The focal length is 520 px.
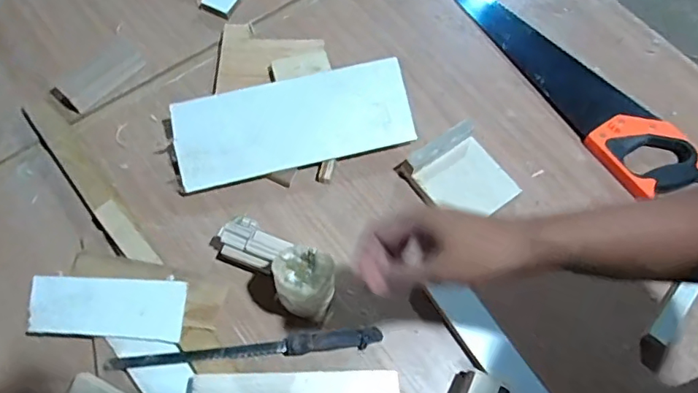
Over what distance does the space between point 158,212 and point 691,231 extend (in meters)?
0.57

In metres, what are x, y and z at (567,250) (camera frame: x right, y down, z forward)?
(0.161, 0.040, 0.381)

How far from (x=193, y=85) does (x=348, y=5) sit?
271 millimetres

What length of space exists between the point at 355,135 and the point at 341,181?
0.215 feet

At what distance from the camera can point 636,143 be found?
72.2 centimetres

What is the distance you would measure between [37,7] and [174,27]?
0.21m

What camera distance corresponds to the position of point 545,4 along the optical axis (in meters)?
0.83

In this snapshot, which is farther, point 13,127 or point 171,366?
point 13,127

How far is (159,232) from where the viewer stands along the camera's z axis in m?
0.65

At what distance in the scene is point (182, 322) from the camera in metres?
0.58

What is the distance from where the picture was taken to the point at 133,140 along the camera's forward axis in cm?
70.6

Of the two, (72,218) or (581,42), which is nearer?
(72,218)

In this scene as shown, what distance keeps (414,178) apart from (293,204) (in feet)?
0.53

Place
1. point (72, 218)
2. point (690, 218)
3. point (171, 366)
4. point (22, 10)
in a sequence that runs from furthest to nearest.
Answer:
point (22, 10) > point (72, 218) > point (171, 366) > point (690, 218)

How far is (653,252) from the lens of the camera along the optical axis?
37.5 centimetres

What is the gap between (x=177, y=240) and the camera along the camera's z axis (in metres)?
0.65

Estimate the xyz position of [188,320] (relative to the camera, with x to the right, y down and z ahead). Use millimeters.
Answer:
(-182, 140, 586)

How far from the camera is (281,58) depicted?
0.73 meters

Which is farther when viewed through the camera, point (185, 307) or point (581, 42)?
point (581, 42)

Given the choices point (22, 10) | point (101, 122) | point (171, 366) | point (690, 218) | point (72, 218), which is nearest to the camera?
point (690, 218)

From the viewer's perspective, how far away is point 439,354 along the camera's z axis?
60.7 centimetres

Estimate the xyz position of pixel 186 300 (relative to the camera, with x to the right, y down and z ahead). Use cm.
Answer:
(-18.5, 11.8, 58.9)

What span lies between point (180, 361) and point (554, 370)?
42.3 centimetres
